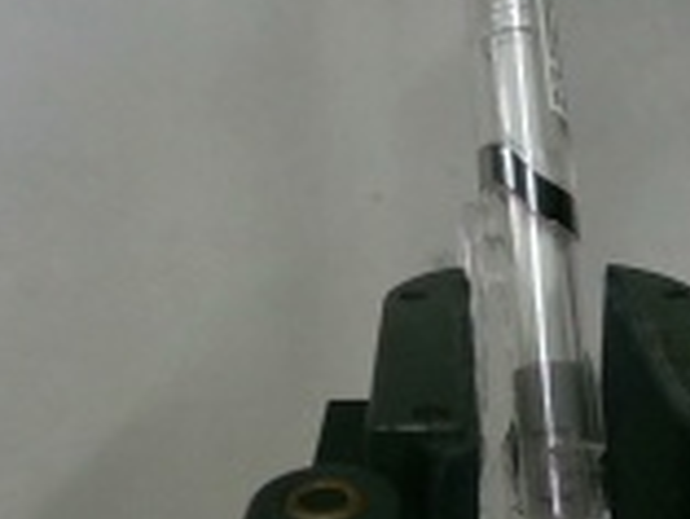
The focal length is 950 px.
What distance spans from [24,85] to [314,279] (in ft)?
0.215

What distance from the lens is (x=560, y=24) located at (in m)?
0.194

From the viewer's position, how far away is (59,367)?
0.154 m

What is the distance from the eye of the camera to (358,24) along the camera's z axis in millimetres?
191

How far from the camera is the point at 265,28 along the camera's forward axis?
189 millimetres

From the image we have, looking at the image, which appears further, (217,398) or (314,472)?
(217,398)

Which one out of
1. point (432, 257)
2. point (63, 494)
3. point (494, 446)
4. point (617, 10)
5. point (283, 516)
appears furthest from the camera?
point (617, 10)

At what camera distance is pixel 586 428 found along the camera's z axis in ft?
0.279

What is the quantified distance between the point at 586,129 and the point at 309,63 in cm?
5.5

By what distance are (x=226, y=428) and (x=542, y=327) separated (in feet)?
0.245

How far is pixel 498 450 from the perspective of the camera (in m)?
0.087

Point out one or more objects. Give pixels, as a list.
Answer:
- clear plastic pen (525, 173)

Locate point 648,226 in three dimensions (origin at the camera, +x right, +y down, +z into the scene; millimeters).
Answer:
(56, -6, 170)

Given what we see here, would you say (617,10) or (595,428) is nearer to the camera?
(595,428)

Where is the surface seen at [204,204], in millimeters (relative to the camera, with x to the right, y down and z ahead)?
(-24, -9, 169)

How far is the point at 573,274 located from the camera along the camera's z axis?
0.298ft

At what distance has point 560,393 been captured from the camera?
0.280 ft

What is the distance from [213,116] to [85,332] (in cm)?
4.7
